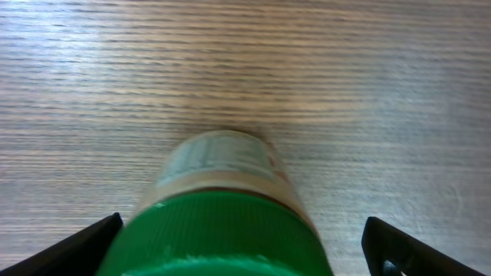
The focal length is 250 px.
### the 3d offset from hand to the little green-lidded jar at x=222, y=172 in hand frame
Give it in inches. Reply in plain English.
My fingers reach the little green-lidded jar at x=222, y=172 once I move 0 in left, 1 in up and 0 in back.

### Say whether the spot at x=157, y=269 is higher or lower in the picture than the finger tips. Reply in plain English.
The spot at x=157, y=269 is lower in the picture.

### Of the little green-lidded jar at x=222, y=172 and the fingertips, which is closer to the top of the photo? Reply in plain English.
The little green-lidded jar at x=222, y=172 is nearer the top of the photo than the fingertips.

